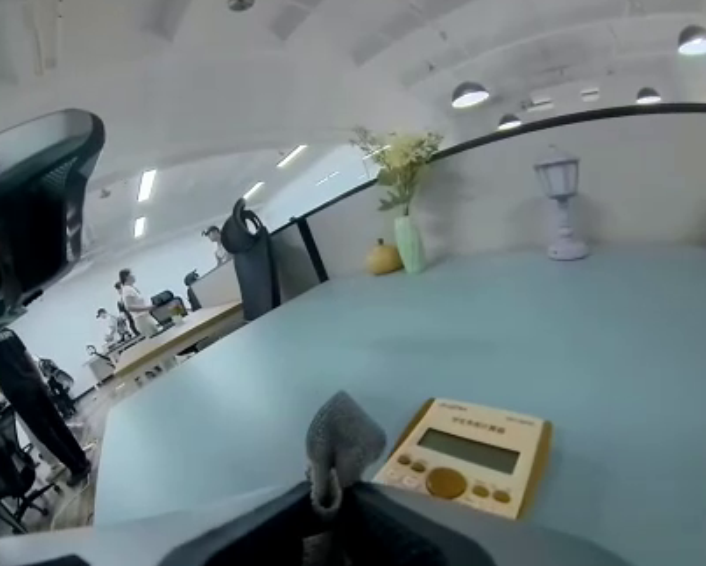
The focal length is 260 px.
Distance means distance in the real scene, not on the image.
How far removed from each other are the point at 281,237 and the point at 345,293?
22.37 inches

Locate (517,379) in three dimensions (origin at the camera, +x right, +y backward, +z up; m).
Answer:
(0.130, -0.179, -0.069)

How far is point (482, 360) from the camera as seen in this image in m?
0.22

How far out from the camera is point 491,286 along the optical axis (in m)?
0.39

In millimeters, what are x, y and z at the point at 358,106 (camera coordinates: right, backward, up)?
(96, -3789, 2651)

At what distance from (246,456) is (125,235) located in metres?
5.56

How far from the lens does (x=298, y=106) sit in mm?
3067

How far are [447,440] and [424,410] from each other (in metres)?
0.03

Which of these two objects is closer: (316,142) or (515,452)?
(515,452)

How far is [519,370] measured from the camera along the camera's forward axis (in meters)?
0.19

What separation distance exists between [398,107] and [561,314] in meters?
5.28

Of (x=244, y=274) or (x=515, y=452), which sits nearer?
(x=515, y=452)

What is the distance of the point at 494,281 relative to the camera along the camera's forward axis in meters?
0.40

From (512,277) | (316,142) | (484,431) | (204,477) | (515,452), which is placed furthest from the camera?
(316,142)

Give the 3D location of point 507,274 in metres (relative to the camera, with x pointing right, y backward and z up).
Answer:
(0.255, -0.416, 0.023)

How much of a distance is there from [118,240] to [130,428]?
5332mm

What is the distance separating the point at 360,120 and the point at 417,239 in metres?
3.98

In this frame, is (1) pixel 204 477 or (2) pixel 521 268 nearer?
(1) pixel 204 477

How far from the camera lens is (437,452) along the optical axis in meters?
0.12

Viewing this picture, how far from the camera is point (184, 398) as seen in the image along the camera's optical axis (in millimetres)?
344

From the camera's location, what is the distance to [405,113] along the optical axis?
15.109 ft

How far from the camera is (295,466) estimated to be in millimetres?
158

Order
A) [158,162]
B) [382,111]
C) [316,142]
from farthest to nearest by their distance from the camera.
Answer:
[382,111] → [316,142] → [158,162]
